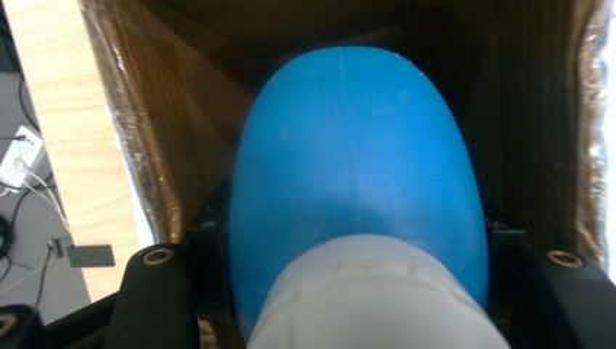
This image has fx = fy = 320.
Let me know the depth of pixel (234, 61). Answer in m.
0.142 m

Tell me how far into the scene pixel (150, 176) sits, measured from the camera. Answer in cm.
7.4 cm

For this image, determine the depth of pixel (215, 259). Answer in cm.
7.5 cm

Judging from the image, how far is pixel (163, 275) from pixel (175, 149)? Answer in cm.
3.4 cm

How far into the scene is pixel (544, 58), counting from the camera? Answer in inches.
2.7 in

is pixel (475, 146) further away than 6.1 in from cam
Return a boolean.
False

